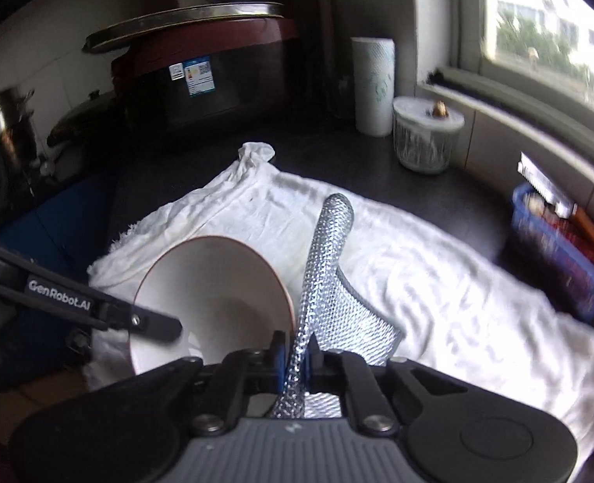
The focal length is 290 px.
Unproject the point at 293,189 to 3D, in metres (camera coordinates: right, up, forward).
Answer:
(-0.004, 0.066, 0.364)

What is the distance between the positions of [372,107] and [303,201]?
248 millimetres

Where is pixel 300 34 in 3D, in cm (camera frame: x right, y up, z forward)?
(0.8, 44.5, 51.0)

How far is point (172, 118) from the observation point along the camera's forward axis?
45.4 centimetres

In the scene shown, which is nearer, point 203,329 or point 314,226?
point 203,329

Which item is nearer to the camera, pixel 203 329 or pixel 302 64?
pixel 203 329

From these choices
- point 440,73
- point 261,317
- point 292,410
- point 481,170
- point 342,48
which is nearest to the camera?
point 292,410

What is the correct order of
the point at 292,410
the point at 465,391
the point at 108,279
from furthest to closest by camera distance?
the point at 108,279
the point at 292,410
the point at 465,391

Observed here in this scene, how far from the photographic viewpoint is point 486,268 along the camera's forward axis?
0.768 ft

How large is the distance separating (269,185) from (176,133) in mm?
247

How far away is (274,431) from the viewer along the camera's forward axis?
0.05 meters

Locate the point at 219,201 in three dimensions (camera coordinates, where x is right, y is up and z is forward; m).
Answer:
(-0.093, 0.049, 0.342)

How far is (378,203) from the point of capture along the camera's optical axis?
0.32m

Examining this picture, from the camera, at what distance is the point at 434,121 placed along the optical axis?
0.33 m

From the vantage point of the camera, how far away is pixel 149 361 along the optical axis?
148 millimetres

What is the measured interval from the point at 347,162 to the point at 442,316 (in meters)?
0.27

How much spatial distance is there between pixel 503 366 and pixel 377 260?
149mm

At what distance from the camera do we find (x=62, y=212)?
0.59 metres

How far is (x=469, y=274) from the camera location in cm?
23.6

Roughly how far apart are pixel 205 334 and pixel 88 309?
0.08m

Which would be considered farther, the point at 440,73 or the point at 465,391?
the point at 440,73

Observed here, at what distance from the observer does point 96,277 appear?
273 millimetres

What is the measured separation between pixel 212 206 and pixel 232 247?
203 millimetres
